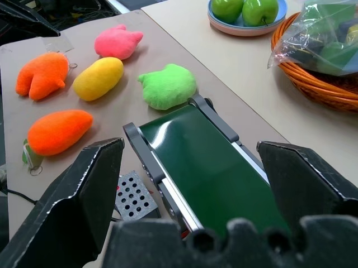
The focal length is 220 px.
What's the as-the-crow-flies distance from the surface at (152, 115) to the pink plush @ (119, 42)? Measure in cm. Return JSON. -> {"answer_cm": 19.2}
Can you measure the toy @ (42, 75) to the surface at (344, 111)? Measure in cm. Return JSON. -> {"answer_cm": 52.6}
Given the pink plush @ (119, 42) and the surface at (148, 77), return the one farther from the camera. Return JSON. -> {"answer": "pink plush @ (119, 42)"}
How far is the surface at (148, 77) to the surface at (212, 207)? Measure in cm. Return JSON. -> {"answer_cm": 24.4}
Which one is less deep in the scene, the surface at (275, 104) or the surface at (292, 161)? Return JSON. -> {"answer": "surface at (292, 161)"}
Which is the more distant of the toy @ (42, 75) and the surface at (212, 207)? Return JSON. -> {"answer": "toy @ (42, 75)"}
